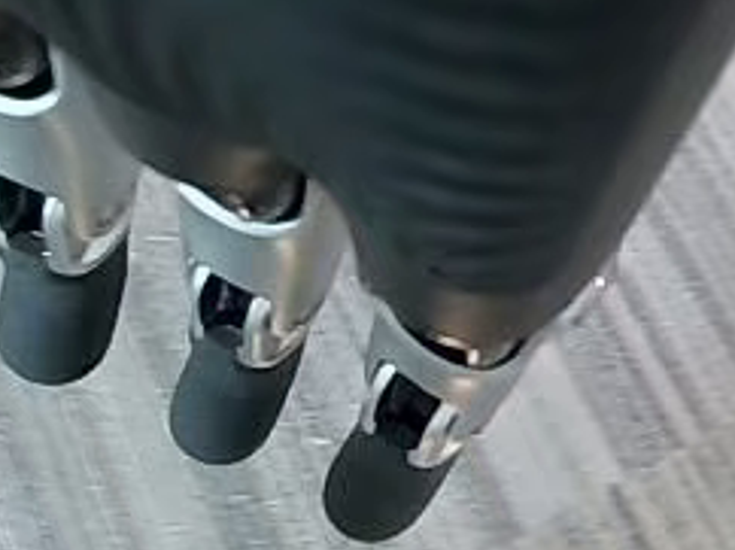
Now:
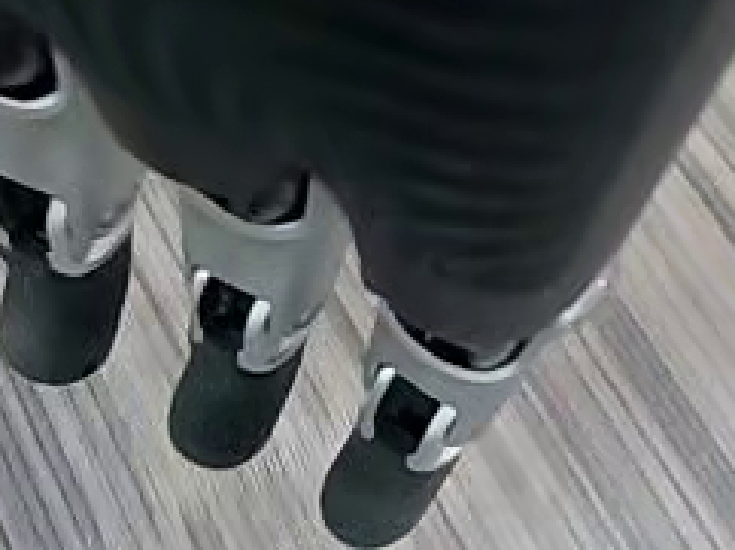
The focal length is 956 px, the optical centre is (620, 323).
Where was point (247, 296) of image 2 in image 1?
on the gripper
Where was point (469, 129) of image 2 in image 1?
on the gripper
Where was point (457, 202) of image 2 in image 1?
on the gripper
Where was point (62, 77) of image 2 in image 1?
on the gripper
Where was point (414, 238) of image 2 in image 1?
on the gripper
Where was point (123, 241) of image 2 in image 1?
on the gripper
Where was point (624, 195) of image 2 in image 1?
on the gripper
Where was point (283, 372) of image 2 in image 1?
on the gripper
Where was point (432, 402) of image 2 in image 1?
on the gripper
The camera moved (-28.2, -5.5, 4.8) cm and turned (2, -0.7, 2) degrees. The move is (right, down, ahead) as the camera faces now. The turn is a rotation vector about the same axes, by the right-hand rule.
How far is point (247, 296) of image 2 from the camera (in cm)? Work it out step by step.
In image 1: it moves with the camera, so can't triangulate
Depth ≈ 12.0 cm
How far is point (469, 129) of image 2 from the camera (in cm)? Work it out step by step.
In image 1: it moves with the camera, so can't triangulate
Depth ≈ 5.8 cm
